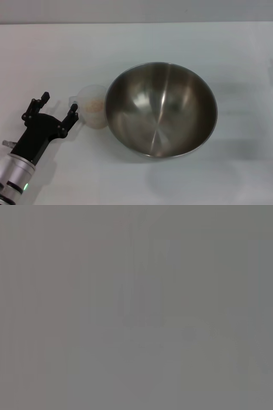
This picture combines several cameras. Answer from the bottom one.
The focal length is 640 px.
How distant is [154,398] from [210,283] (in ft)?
0.307

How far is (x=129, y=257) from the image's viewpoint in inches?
17.36

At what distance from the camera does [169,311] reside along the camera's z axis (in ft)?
1.490

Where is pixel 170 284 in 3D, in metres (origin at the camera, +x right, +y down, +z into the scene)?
(0.024, -0.016, 0.450)

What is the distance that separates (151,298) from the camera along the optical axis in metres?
0.450

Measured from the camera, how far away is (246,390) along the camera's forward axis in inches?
18.71

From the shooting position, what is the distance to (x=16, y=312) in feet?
1.436

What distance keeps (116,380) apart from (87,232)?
0.106 metres

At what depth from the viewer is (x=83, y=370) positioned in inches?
17.85

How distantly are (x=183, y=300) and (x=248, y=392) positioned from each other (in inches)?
3.50

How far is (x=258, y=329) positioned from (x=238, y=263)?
0.052 m

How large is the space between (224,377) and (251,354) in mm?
26

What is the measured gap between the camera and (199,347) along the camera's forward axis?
18.23 inches

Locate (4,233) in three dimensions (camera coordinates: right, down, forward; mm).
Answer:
(-84, -47, 425)

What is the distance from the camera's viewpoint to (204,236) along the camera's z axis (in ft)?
1.465

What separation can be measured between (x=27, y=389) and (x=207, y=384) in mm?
130

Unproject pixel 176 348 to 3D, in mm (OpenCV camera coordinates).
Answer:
(28, 30, 460)

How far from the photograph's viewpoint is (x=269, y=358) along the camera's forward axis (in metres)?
0.473
